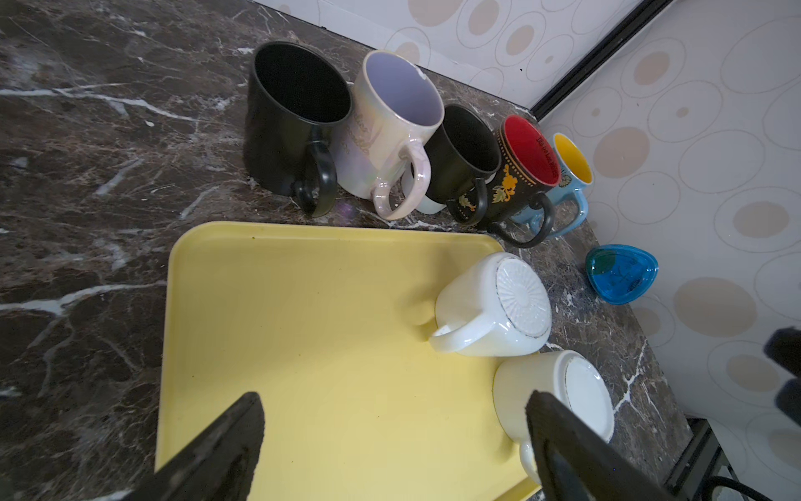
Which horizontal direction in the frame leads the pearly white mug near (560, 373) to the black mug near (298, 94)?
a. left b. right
a.
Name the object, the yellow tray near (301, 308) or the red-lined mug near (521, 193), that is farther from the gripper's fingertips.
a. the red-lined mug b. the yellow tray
a.
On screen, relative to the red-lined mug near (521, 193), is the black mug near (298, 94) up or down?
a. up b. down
a.
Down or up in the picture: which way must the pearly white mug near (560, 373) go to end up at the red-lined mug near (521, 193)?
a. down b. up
b.
